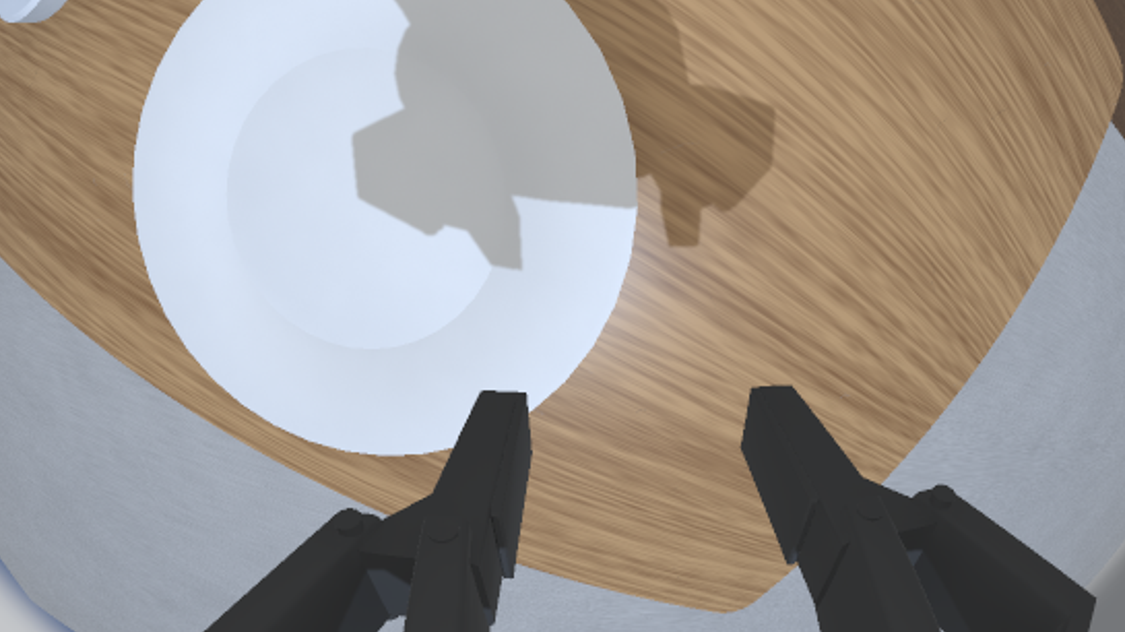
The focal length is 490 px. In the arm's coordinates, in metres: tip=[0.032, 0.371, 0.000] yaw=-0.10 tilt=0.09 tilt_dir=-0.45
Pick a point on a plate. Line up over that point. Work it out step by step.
Plate: pixel (384, 184)
Going straight down, the gripper lands at: (608, 314)
Offset right in the image ≈ -0.072 m
Offset up in the image ≈ 0.044 m
Image right, in the arm's axes = (cos(yaw), sin(yaw)) = (cos(-0.10), sin(-0.10)) = (0.995, -0.100)
Image up, in the arm's axes = (-sin(yaw), cos(yaw)) = (0.100, 0.995)
Move = offset right * image right + offset up * image up = -0.072 * (0.995, -0.100) + 0.044 * (0.100, 0.995) = (-0.067, 0.051) m
Goal = tip + move = (0.032, 0.371) + (-0.067, 0.051) = (-0.035, 0.422) m
Length of the move = sqrt((-0.067)^2 + 0.051^2) = 0.084 m
Lined up before the move (within 0.02 m)? 0.084 >= 0.02, so no
